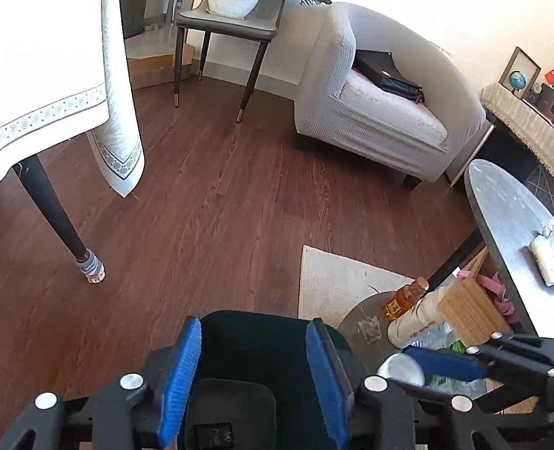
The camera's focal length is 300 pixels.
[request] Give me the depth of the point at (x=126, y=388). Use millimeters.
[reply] Around 70 mm.
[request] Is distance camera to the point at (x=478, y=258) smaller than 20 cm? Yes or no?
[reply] no
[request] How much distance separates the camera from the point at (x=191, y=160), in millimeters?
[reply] The point at (x=191, y=160) sits about 1003 mm away.
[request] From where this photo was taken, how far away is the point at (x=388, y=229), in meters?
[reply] 1.076 m or so.
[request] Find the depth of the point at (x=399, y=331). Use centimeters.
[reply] It's 55.9 cm away.
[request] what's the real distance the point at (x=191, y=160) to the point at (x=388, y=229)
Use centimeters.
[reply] My estimate is 75.0 cm.
